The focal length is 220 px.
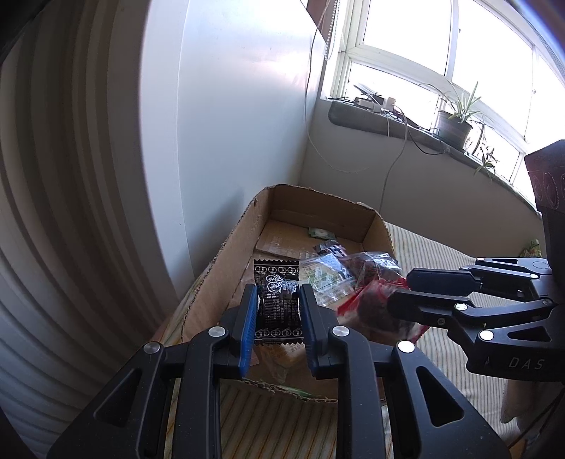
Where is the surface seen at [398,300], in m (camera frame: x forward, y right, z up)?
(0.111, 0.072, -0.040)

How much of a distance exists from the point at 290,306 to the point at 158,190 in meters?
0.114

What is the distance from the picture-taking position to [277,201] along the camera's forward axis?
0.319m

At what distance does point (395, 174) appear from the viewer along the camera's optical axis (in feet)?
2.068

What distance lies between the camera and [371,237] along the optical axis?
292mm

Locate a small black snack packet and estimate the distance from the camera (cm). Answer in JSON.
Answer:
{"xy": [279, 304], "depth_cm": 11.4}

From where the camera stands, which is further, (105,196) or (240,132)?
(240,132)

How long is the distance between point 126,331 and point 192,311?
0.265 m

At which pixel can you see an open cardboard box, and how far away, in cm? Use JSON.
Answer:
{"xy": [226, 268], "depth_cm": 19.4}

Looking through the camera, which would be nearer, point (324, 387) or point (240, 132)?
point (324, 387)

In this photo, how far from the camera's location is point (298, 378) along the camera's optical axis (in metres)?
0.154

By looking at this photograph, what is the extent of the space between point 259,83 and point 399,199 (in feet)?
2.072

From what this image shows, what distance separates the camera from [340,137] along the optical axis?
2.095 feet

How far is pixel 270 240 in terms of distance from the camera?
0.954 ft

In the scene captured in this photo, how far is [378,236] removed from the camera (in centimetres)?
27.1

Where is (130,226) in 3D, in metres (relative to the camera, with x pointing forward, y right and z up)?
(0.149, -0.121, 0.006)

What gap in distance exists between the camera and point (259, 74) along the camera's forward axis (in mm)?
214

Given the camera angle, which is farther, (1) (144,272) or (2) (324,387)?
(1) (144,272)

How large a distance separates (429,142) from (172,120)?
73.0cm
